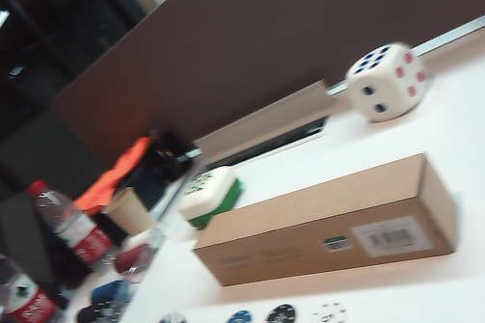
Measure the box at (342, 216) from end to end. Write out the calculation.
Real span ≈ 29.4 cm
Edges: (200, 237), (453, 201)
Span in the image = √((453 − 200)² + (237 − 201)²) = 256 px
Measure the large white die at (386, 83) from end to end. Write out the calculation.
Real span ≈ 10.3 cm
Edges: (369, 53), (403, 113)
Span in the image = √((403 − 369)² + (113 − 53)²) = 69 px
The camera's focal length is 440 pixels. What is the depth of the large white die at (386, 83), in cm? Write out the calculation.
Distance from the camera = focal length × real span ÷ span in the image = 440 × 10.3 ÷ 69 = 65.7 cm
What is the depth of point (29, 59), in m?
2.940
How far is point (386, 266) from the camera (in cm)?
42.1
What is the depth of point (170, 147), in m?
1.097
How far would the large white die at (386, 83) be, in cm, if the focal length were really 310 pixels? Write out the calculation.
Distance from the camera = focal length × real span ÷ span in the image = 310 × 10.3 ÷ 69 = 46.3 cm
